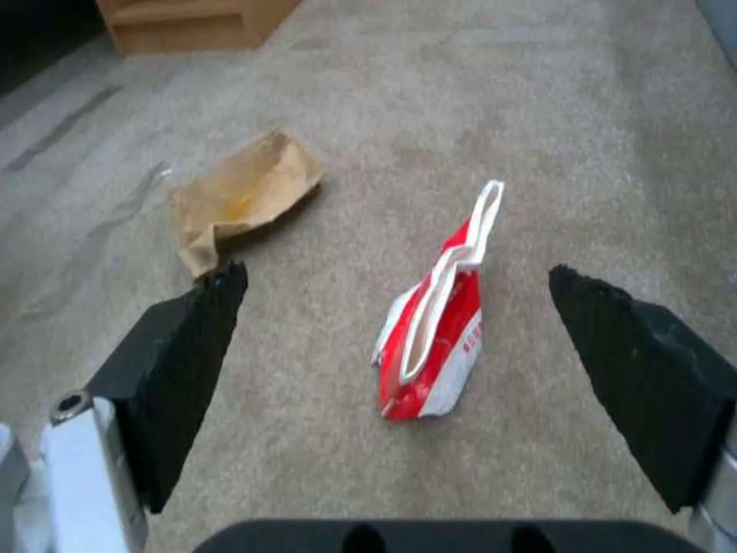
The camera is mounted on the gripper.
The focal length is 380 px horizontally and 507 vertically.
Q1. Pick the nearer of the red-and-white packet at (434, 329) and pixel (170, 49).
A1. the red-and-white packet at (434, 329)

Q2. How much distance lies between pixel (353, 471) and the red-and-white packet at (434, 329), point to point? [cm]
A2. 10.4cm

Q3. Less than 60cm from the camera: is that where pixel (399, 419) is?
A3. yes

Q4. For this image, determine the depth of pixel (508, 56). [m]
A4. 0.608m

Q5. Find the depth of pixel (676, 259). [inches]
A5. 12.9in

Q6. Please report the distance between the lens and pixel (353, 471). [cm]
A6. 26.8cm

